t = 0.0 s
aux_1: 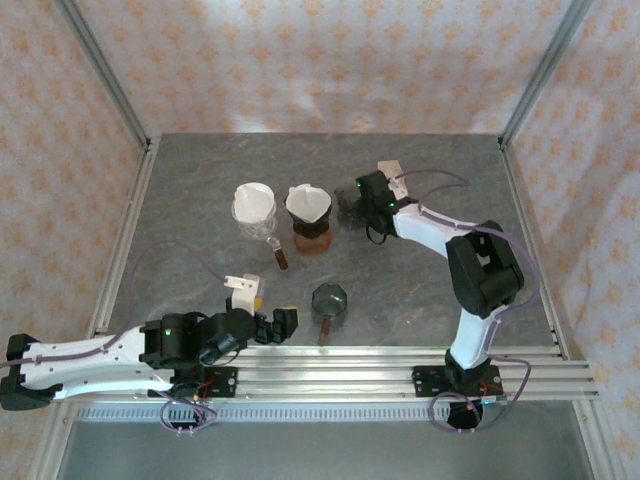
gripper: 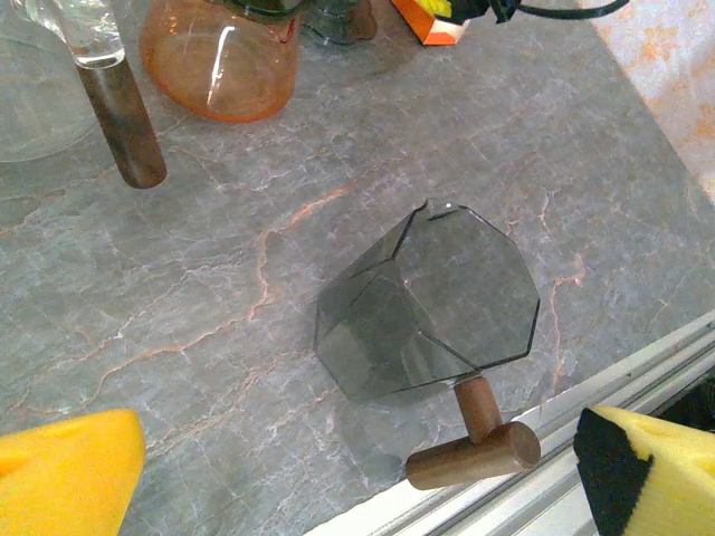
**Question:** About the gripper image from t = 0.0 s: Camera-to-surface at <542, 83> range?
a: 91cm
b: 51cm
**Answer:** b

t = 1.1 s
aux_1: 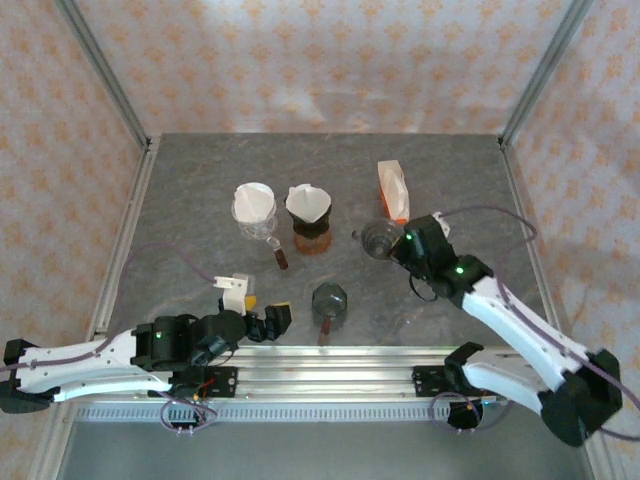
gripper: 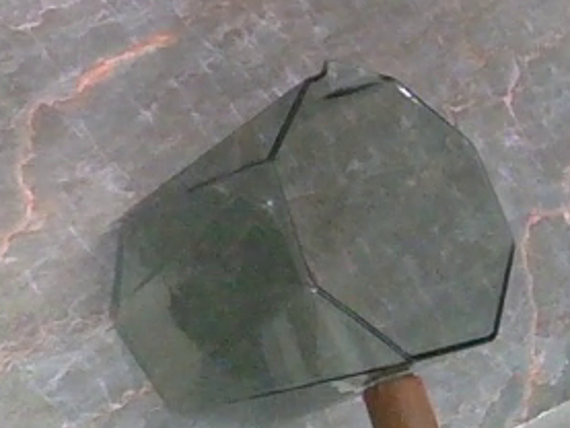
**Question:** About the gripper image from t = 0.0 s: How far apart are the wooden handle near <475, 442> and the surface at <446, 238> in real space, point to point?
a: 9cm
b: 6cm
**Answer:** a

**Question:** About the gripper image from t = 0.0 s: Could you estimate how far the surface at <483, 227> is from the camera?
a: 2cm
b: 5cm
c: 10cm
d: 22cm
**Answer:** d

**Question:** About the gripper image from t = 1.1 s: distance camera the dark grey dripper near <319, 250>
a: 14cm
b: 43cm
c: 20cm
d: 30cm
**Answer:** c

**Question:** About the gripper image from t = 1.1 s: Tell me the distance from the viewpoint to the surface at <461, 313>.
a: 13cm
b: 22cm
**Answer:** b

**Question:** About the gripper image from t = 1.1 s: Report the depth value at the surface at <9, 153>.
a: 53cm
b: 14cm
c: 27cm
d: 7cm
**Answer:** c

